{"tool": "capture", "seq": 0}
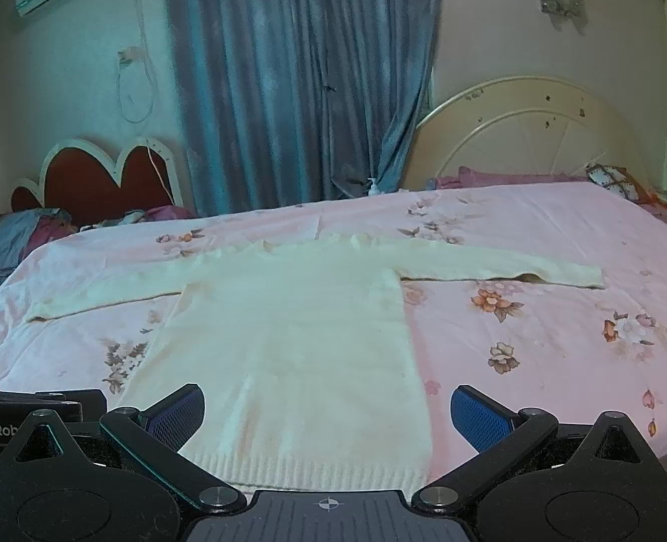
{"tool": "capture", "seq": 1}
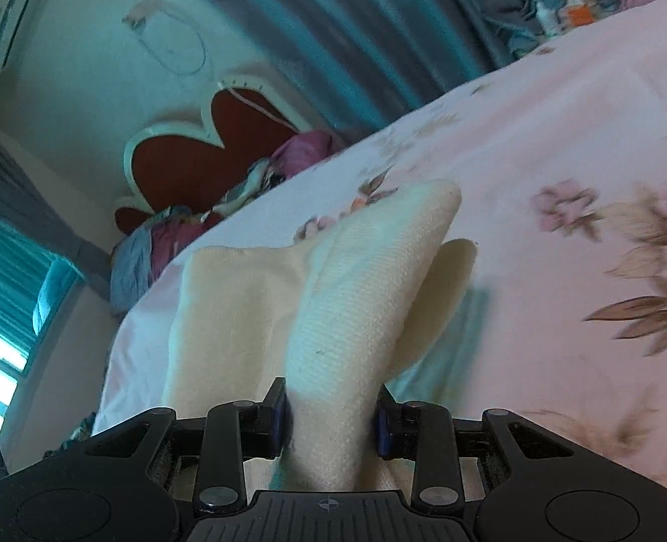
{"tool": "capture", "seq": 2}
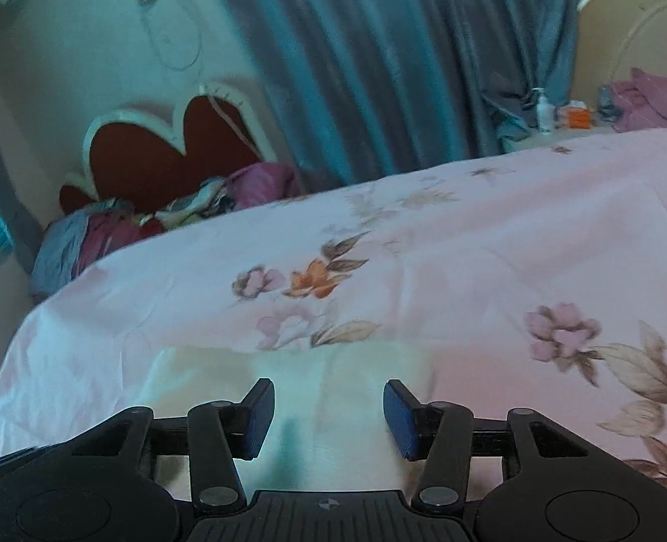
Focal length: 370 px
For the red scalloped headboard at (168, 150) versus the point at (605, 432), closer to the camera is the point at (605, 432).
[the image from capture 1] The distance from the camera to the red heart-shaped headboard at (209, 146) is one hundred sixty-seven centimetres.
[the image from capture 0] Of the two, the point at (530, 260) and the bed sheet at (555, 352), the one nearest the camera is the bed sheet at (555, 352).
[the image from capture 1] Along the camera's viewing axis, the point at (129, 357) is fifty-five centimetres out.
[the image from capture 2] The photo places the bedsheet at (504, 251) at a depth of twenty-seven centimetres.
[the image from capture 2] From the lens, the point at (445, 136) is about one hundred thirty-four centimetres away.
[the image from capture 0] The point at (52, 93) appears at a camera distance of one hundred seventy centimetres.
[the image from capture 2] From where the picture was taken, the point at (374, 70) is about one hundred twenty-four centimetres away.
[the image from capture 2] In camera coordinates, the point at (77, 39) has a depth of one hundred twenty-seven centimetres.
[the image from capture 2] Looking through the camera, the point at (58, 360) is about thirty-seven centimetres away.
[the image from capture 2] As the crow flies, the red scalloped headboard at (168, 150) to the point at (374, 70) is ninety-eight centimetres.
